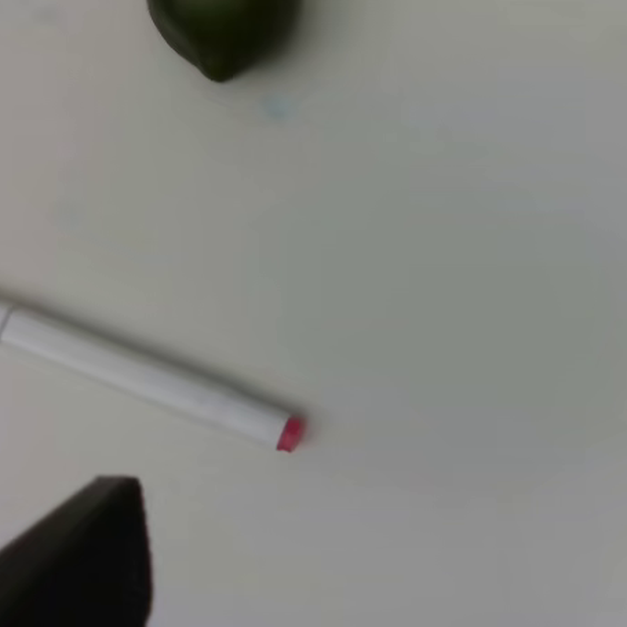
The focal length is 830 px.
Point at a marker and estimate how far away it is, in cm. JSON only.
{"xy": [134, 371], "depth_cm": 30.2}
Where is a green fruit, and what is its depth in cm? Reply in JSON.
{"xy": [223, 7], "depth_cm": 26.9}
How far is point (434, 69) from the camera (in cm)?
31.2
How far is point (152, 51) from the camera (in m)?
0.32
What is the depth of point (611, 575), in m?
0.30
